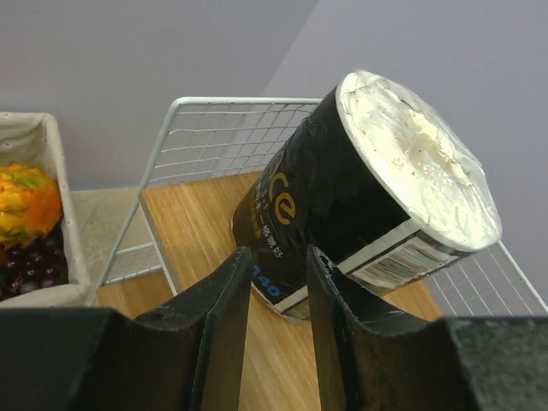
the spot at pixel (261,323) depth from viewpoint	18.2 cm
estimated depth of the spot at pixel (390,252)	13.2 cm
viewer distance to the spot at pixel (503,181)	32.8 cm
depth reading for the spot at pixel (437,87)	35.9 cm
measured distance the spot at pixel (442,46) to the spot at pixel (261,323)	33.8 cm
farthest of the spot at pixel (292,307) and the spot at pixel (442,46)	the spot at pixel (442,46)
